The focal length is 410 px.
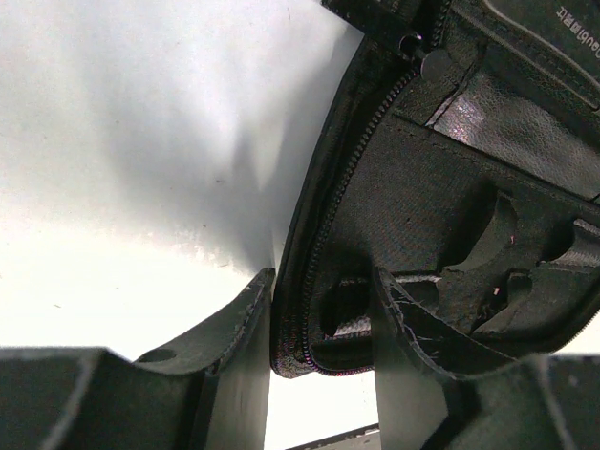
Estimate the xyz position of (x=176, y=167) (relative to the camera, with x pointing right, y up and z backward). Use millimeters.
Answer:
(-35, 16, -119)

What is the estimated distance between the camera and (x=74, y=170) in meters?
0.11

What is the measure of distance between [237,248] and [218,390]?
0.264ft

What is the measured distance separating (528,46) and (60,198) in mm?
141

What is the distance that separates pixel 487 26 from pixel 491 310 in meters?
0.14

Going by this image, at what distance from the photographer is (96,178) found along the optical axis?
11.3 cm

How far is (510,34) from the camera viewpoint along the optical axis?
11.6 centimetres

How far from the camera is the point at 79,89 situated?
99mm

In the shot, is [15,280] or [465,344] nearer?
[465,344]

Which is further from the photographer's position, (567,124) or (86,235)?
(567,124)

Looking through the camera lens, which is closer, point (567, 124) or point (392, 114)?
point (392, 114)

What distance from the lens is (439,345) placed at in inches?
3.01

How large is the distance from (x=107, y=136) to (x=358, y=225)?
0.08 meters

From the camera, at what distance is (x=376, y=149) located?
124 millimetres

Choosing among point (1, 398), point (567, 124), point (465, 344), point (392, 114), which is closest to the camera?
point (1, 398)

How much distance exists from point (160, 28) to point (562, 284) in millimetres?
220

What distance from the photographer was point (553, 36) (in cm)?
11.7

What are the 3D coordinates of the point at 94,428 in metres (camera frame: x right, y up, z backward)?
(-0.019, -0.019, -0.039)

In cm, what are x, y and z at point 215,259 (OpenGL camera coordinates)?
(-2.9, -1.2, -14.3)

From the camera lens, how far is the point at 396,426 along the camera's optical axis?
0.09 meters

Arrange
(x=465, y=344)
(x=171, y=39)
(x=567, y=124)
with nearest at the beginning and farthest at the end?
(x=465, y=344)
(x=171, y=39)
(x=567, y=124)

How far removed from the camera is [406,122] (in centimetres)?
12.3
